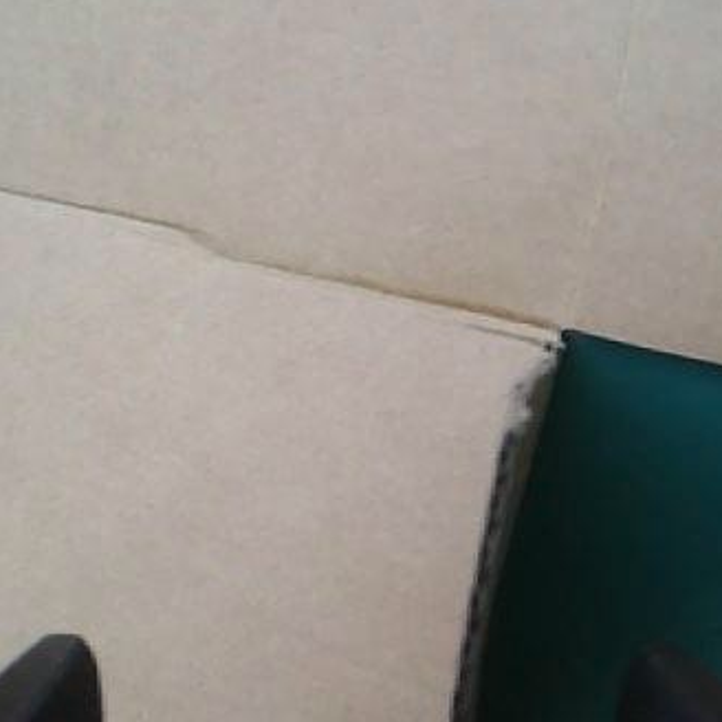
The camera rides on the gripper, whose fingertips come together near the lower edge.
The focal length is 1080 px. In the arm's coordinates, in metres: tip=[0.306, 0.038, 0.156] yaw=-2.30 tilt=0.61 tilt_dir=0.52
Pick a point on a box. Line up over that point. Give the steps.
Box: pixel (84, 373)
Where the gripper would land: (603, 554)
Gap right in the image ~ -0.121 m
Gap up in the image ~ 0.021 m
Image right, in the arm's axes = (cos(yaw), sin(yaw)) = (cos(-2.30), sin(-2.30)) = (-0.666, -0.746)
Image up, in the arm's axes = (-sin(yaw), cos(yaw)) = (0.746, -0.666)
Move = gap right * image right + gap up * image up = -0.121 * (-0.666, -0.746) + 0.021 * (0.746, -0.666) = (0.096, 0.076) m
Target = tip + move = (0.306, 0.038) + (0.096, 0.076) = (0.402, 0.114) m
Distance to move = sqrt(0.096**2 + 0.076**2) = 0.122 m
Lined up already (within 0.02 m)? 0.122 >= 0.02, so no
